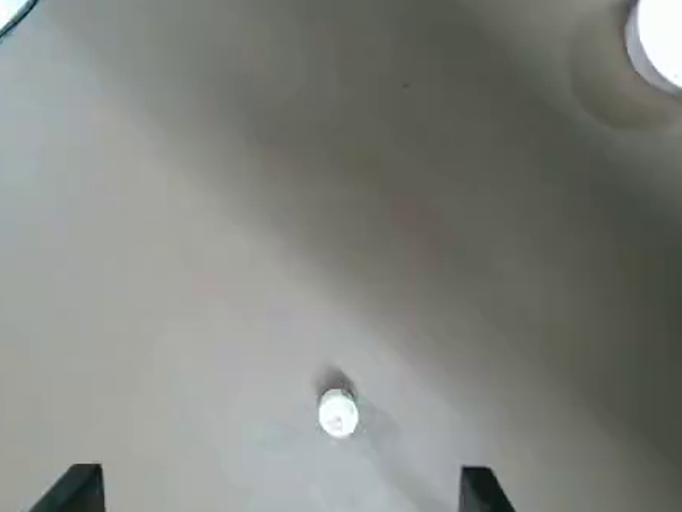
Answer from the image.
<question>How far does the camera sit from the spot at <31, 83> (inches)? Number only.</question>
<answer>21.7</answer>
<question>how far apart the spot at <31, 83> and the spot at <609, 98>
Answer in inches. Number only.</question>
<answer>21.1</answer>
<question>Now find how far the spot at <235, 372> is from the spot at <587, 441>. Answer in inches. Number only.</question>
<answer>13.3</answer>
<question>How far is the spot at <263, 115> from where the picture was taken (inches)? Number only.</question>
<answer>22.0</answer>
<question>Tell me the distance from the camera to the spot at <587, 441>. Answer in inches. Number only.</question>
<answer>22.4</answer>
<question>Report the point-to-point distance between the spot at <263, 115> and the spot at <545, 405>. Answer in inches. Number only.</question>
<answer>14.8</answer>
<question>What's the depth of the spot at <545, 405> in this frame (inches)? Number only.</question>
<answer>22.4</answer>
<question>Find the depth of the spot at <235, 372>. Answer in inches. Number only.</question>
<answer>22.0</answer>
